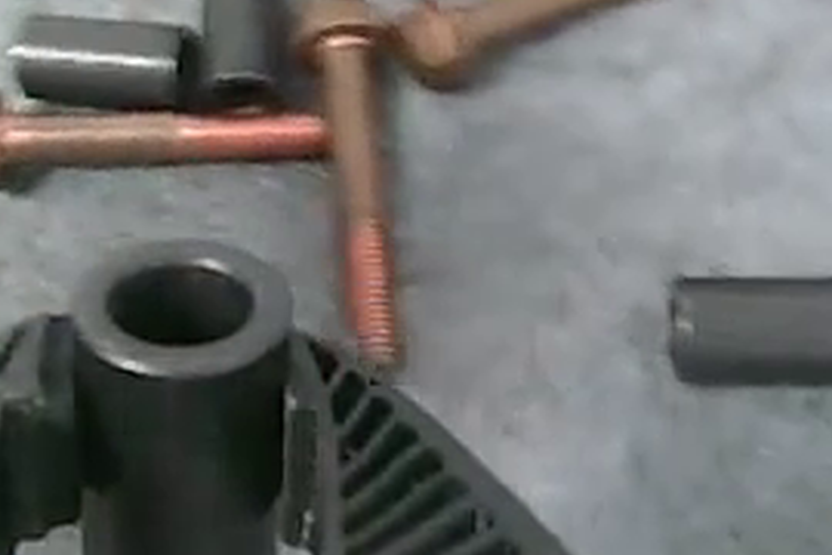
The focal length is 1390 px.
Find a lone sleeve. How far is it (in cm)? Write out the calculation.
Location: (778, 328)
Opposite edges: (788, 279), (788, 383)
Apparent span = 383 - 279 = 104 px
True span ~ 1.7 cm
Depth = focal length * true span / apparent span = 1390 * 1.7 / 104 = 22.7 cm
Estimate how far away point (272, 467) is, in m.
0.123
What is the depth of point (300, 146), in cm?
27.0
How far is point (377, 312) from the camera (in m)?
0.248
